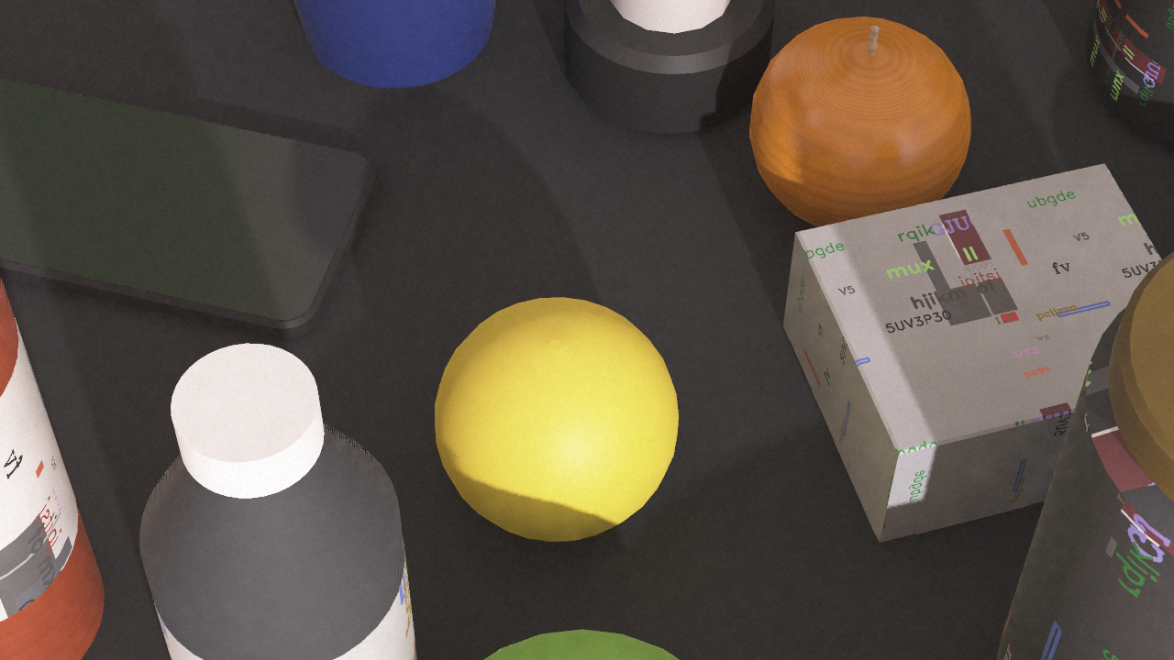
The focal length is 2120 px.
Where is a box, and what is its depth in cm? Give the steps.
Location: (961, 339)
Edges: (948, 198), (1025, 506)
Span in pixels = √((1025 - 948)² + (506 - 198)²) = 317 px
Actual span ≈ 9.1 cm
Distance = focal length · actual span / span in pixels = 2120 · 9.1 / 317 = 60.9 cm
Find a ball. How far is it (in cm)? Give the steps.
Location: (556, 419)
Edges: (556, 297), (556, 541)
Span in pixels = 541 - 297 = 244 px
Actual span ≈ 6.5 cm
Distance = focal length · actual span / span in pixels = 2120 · 6.5 / 244 = 56.5 cm
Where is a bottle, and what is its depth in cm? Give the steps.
Location: (272, 523)
Edges: (148, 501), (397, 501)
Span in pixels = 397 - 148 = 249 px
Actual span ≈ 5.4 cm
Distance = focal length · actual span / span in pixels = 2120 · 5.4 / 249 = 46.0 cm
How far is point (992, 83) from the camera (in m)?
0.706
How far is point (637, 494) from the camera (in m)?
0.564
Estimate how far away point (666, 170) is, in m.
0.681
